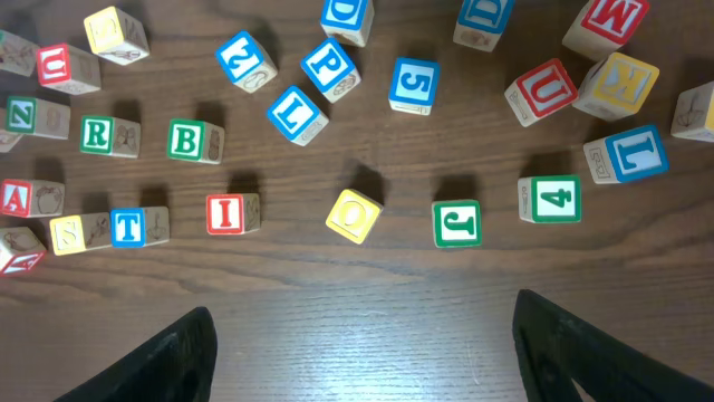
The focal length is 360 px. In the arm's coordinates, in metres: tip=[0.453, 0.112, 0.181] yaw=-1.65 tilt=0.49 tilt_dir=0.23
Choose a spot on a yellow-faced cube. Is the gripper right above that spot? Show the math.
Yellow-faced cube: pixel (355, 212)
Where the gripper would land: (394, 253)
Gap right in the image ≈ -0.025 m
Gap up in the image ≈ 0.031 m
Image right, in the arm's axes = (cos(yaw), sin(yaw)) = (cos(-1.65), sin(-1.65)) = (-0.079, -0.997)
Image up, in the arm's axes = (-sin(yaw), cos(yaw)) = (0.997, -0.079)
Move = gap right * image right + gap up * image up = -0.025 * (-0.079, -0.997) + 0.031 * (0.997, -0.079) = (0.033, 0.022) m
New position = tip + move = (0.453, 0.112) + (0.033, 0.022) = (0.486, 0.134) m
Length of the move = sqrt(0.033^2 + 0.022^2) = 0.040 m
Lined up (within 0.02 m)? 0.040 >= 0.02, so no
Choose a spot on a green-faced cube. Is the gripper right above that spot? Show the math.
Green-faced cube: pixel (549, 193)
Where the gripper would land: (394, 253)
Gap right in the image ≈ 0.102 m
Gap up in the image ≈ 0.043 m
Image right, in the arm's axes = (cos(yaw), sin(yaw)) = (cos(-1.65), sin(-1.65)) = (-0.079, -0.997)
Image up, in the arm's axes = (-sin(yaw), cos(yaw)) = (0.997, -0.079)
Move = gap right * image right + gap up * image up = 0.102 * (-0.079, -0.997) + 0.043 * (0.997, -0.079) = (0.035, -0.105) m
New position = tip + move = (0.453, 0.112) + (0.035, -0.105) = (0.488, 0.007) m
Length of the move = sqrt(0.035^2 + (-0.105)^2) = 0.111 m
Lined up (within 0.02 m)? 0.111 >= 0.02, so no
